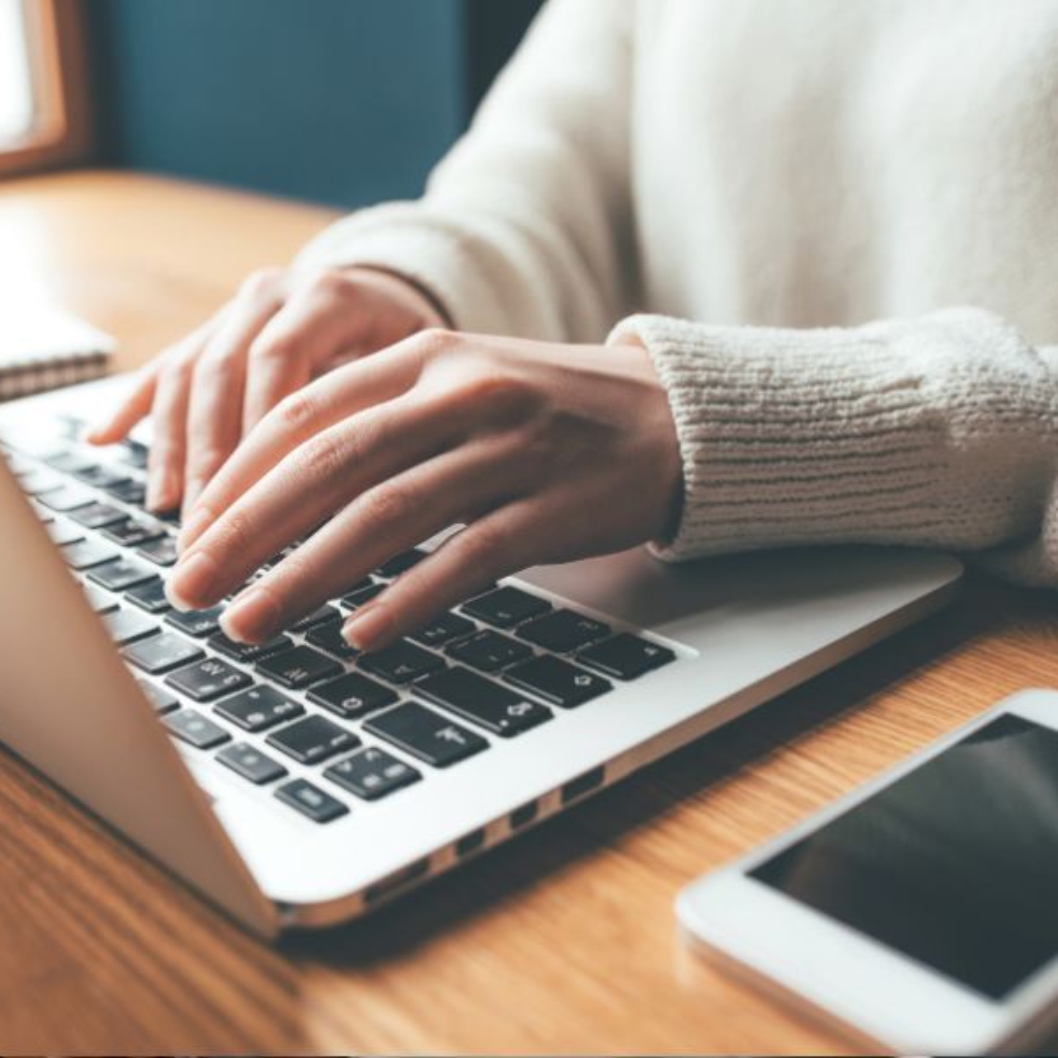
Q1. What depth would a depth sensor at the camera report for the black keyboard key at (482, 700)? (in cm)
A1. 53.4cm.

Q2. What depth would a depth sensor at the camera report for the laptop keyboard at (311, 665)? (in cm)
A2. 55.7cm.

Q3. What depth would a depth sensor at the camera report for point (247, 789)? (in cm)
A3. 50.6cm.

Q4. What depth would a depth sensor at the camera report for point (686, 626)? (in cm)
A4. 57.5cm.

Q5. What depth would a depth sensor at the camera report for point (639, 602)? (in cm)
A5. 59.2cm.

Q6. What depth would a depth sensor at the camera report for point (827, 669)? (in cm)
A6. 57.1cm.

